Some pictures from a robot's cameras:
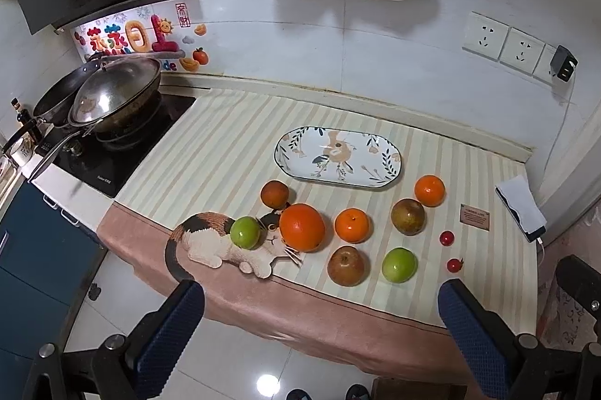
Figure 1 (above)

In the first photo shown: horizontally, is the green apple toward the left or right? right
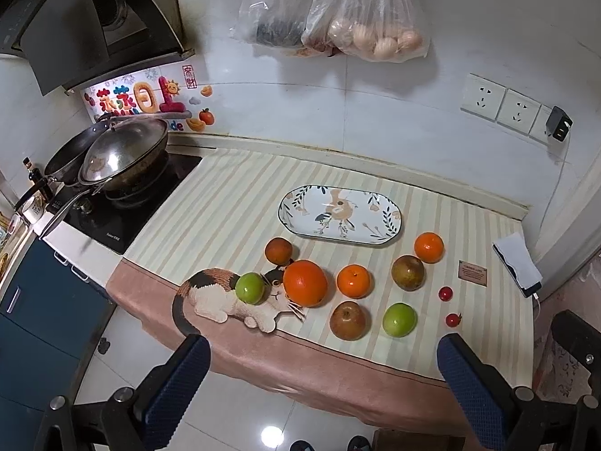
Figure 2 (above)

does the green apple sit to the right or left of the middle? right
